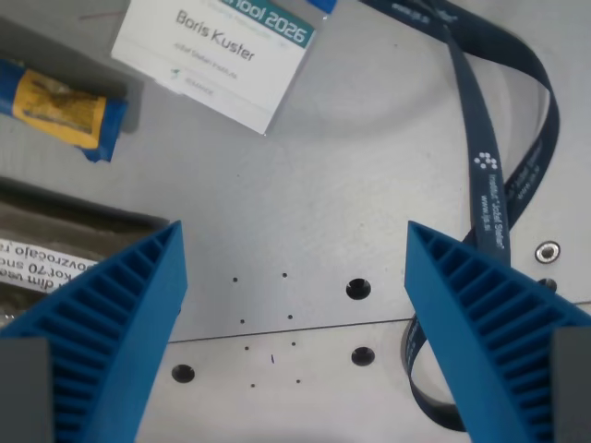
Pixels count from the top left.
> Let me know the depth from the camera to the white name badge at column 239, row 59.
33.7 cm
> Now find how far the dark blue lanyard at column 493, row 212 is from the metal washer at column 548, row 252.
6.1 cm
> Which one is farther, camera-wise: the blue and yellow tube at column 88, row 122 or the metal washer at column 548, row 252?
the metal washer
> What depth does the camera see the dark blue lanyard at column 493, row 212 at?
36.9 cm
